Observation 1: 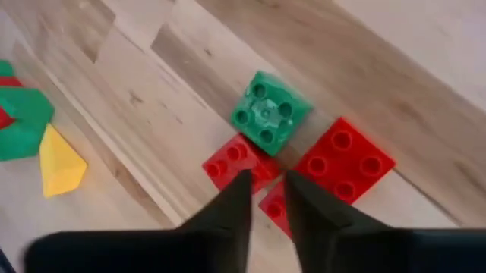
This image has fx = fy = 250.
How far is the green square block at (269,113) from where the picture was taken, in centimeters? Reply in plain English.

I'd say 12.2 centimeters.

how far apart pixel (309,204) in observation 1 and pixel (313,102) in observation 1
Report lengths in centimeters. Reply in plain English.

About 7.7 centimeters.

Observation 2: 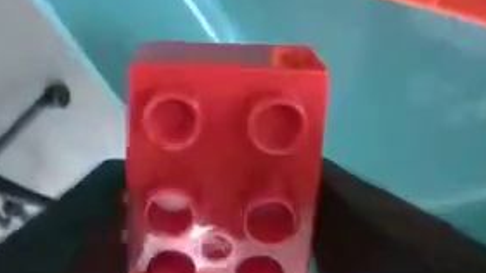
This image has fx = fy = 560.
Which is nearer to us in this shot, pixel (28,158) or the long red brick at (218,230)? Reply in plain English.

The long red brick at (218,230) is nearer the lens.

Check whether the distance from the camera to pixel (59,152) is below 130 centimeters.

No.

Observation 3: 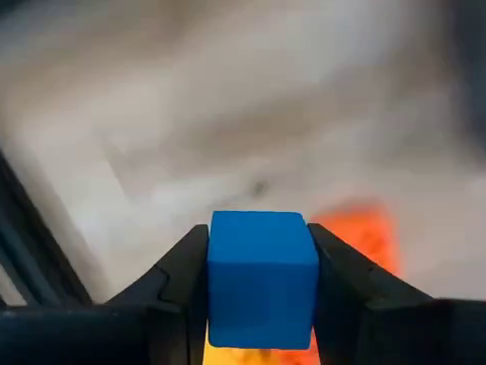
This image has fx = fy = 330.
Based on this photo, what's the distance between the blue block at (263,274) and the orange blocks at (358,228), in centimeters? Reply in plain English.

They're about 10.7 centimeters apart.

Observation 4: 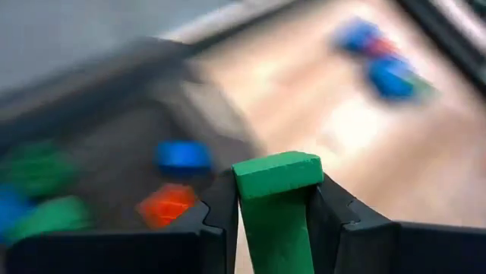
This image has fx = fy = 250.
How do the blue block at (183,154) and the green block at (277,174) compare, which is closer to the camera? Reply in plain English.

Closer: the green block

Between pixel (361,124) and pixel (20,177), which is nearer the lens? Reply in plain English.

I'd say pixel (20,177).

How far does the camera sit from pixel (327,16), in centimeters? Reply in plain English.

The depth is 38.6 centimeters.

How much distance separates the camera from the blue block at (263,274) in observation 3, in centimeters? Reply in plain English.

Depth: 8.0 centimeters.

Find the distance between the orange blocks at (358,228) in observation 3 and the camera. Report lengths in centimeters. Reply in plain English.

That's 17.1 centimeters.

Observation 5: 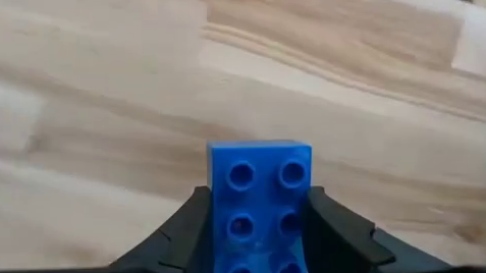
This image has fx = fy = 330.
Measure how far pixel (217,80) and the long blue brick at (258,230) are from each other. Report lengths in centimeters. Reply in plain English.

Around 13.7 centimeters.

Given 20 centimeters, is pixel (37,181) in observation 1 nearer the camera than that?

No.

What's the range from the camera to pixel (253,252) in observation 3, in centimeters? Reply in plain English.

Its depth is about 8.3 centimeters.

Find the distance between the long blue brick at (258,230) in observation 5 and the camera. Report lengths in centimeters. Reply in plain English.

Depth: 9.8 centimeters.

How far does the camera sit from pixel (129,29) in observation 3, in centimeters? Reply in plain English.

About 14.6 centimeters.

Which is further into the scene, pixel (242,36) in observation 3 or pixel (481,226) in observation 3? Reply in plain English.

Pixel (481,226) in observation 3 lies farther out.

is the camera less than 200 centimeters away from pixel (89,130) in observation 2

Yes.

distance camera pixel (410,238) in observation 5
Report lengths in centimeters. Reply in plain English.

About 23.7 centimeters.

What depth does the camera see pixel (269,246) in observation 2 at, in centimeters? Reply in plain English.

About 9.2 centimeters.

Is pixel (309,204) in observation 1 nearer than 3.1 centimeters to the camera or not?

No.

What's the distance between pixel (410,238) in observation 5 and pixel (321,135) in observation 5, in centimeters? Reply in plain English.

Approximately 9.9 centimeters.

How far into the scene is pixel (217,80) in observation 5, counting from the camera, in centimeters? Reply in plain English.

The depth is 21.7 centimeters.

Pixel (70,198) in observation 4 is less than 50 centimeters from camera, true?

Yes.

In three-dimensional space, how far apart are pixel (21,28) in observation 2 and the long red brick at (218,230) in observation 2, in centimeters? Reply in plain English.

Close to 146.6 centimeters.

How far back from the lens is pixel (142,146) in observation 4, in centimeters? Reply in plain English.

About 23.5 centimeters from the camera.

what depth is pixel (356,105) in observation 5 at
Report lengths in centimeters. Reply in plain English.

Depth: 22.9 centimeters.

